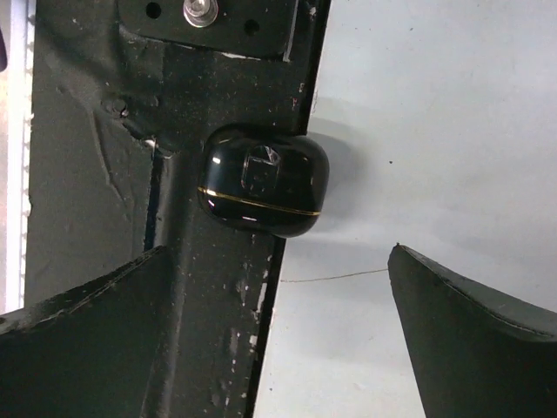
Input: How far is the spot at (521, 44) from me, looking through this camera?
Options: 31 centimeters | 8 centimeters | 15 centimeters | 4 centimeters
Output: 15 centimeters
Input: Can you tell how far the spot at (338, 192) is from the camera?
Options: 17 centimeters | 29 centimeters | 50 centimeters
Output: 17 centimeters
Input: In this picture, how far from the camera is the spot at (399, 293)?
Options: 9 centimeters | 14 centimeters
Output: 14 centimeters
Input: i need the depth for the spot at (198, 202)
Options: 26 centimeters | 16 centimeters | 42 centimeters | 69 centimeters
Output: 16 centimeters
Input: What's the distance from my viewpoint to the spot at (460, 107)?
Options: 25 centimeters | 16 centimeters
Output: 16 centimeters
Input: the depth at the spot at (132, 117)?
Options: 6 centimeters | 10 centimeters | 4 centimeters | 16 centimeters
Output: 16 centimeters
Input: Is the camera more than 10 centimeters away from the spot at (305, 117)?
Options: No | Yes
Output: Yes
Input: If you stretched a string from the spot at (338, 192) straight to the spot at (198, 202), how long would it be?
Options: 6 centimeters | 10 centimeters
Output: 6 centimeters
